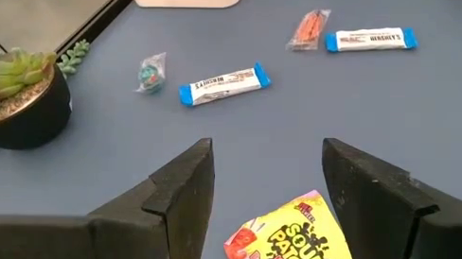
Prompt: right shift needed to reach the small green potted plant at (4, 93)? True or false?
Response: False

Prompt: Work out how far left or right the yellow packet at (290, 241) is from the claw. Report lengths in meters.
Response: 0.023 meters to the right, roughly.

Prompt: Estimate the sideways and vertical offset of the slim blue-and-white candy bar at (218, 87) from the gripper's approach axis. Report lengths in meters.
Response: It's 0.034 meters to the left and 0.036 meters down in the gripper's frame.

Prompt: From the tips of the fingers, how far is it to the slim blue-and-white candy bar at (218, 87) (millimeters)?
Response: Close to 212 millimeters.

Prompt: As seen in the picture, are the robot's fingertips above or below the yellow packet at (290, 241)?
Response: The robot's fingertips appear above the yellow packet at (290, 241) in the picture.

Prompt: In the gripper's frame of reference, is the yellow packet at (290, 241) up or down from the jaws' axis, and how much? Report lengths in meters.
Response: The gripper's vertical error to the yellow packet at (290, 241), expressed in its own frame, is 0.102 meters down.

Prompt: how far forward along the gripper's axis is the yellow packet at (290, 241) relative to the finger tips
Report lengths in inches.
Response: 2.6 inches in the pointing direction.

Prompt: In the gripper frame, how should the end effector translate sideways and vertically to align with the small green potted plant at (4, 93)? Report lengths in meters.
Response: Aligning the claw with the small green potted plant at (4, 93) in the gripper's own frame takes 0.216 meters to the left and 0.025 meters down.

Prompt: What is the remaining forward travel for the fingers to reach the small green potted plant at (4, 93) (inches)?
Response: Close to 6.1 inches.

